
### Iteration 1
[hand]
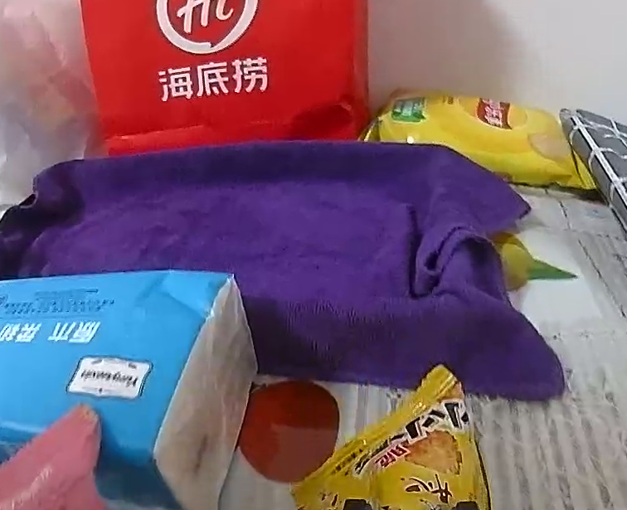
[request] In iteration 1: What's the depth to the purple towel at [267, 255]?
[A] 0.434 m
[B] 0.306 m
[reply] B
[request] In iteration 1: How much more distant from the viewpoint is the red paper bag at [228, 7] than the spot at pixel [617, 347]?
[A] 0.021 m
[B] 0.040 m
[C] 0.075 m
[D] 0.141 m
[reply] D

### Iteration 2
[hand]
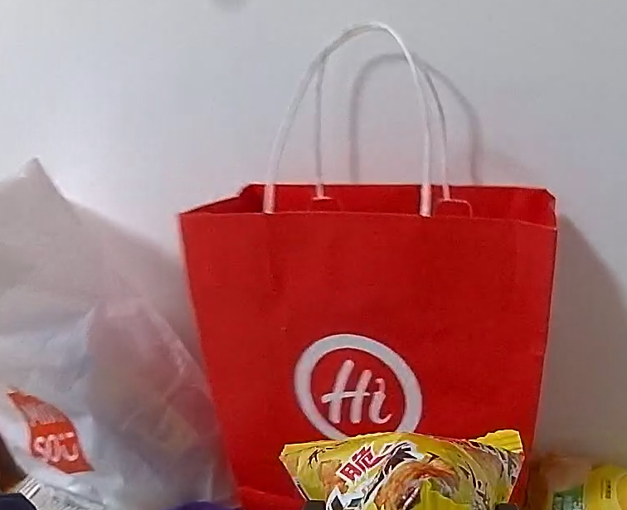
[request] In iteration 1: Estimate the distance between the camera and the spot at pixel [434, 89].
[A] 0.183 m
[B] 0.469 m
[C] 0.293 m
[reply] B
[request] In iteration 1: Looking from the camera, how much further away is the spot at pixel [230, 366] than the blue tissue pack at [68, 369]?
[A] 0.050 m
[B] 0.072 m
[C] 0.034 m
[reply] C

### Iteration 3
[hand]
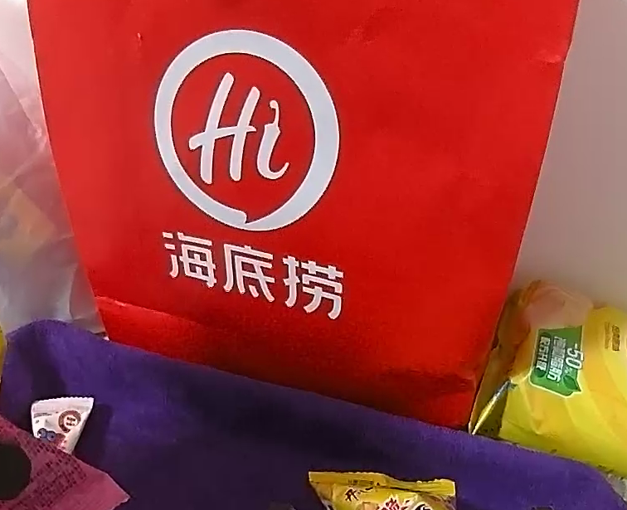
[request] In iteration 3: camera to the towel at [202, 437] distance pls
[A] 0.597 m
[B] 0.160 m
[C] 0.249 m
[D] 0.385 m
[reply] C
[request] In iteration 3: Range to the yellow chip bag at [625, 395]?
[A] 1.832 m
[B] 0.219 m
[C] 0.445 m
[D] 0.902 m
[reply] B
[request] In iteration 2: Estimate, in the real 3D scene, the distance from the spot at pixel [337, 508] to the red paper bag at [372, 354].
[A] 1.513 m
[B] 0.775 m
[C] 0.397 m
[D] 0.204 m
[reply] D
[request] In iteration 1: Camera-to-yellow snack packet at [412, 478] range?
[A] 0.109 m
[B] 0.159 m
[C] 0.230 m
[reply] A
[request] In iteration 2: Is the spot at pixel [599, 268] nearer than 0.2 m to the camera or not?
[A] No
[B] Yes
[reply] A
